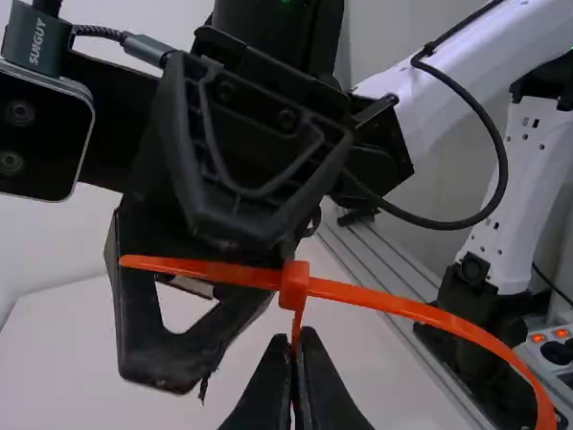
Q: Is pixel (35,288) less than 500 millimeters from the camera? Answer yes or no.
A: No
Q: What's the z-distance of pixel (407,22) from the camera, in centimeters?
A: 84.7 centimeters
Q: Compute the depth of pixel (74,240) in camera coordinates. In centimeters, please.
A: 82.4 centimeters
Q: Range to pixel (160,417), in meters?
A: 0.521 meters
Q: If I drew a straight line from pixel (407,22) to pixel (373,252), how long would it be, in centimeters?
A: 53.4 centimeters
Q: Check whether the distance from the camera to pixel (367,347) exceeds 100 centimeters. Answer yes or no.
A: No
